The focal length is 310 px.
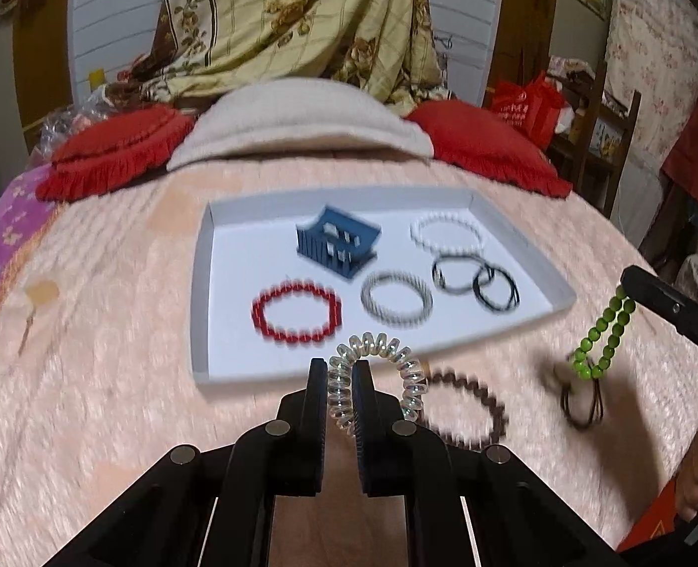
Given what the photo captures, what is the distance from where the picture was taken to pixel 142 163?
0.371m

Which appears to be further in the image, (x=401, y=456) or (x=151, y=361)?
(x=151, y=361)

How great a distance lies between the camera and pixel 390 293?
262 millimetres

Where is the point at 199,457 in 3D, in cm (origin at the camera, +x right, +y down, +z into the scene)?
(-3.8, 4.4, 6.3)

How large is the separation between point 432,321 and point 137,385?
0.765ft

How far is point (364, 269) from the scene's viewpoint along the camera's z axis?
0.918 ft

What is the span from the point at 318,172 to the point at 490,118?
43.8 centimetres

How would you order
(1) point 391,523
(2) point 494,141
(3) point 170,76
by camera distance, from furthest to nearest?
(3) point 170,76
(2) point 494,141
(1) point 391,523

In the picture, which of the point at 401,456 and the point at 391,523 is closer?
the point at 401,456

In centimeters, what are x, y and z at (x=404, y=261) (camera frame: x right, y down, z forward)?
(5.4, -2.2, 29.6)

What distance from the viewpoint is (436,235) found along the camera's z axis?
13.31 inches

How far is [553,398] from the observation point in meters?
0.196

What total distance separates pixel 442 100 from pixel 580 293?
0.565 meters

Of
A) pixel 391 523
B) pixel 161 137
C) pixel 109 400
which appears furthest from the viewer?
pixel 161 137

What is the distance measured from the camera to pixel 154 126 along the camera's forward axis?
0.391 meters

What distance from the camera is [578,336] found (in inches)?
9.74

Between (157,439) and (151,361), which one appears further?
(151,361)

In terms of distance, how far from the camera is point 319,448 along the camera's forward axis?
7.2cm

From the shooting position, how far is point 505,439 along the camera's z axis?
172 mm

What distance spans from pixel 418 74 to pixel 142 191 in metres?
0.994

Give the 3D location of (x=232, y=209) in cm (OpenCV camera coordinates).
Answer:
(-12.4, -8.0, 30.4)

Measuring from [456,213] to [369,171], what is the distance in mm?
150

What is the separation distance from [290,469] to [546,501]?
0.208 feet
